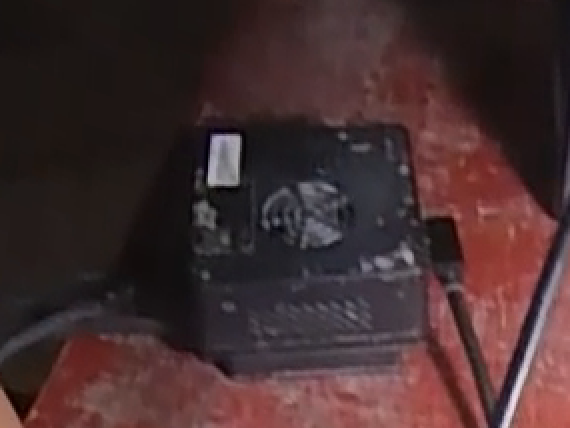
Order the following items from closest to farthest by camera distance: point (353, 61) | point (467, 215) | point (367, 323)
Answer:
point (367, 323), point (467, 215), point (353, 61)

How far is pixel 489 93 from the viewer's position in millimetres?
513

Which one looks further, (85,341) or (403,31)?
(403,31)

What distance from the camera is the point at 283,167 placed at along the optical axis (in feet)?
1.402

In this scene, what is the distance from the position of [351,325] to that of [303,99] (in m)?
0.150

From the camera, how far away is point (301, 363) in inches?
16.39

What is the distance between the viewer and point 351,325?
40.1 centimetres

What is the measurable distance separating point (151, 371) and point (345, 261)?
0.272 ft

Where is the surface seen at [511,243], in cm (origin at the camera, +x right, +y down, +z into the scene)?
(8.4, 1.1, 46.2)

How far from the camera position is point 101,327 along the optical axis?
1.426 ft

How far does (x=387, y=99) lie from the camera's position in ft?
1.725

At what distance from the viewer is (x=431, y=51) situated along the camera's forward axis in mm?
530

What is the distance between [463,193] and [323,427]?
4.69 inches

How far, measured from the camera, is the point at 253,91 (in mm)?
528

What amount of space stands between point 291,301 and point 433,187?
0.374 ft

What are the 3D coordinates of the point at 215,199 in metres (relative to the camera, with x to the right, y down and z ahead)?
(-0.023, -0.005, 0.419)

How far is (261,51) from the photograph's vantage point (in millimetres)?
541

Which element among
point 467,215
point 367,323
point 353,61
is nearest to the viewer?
point 367,323

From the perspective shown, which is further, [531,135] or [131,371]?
[531,135]

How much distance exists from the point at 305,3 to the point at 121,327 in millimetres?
207

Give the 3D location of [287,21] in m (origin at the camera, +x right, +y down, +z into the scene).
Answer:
(0.001, -0.087, 0.567)

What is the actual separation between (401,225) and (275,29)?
18.9cm
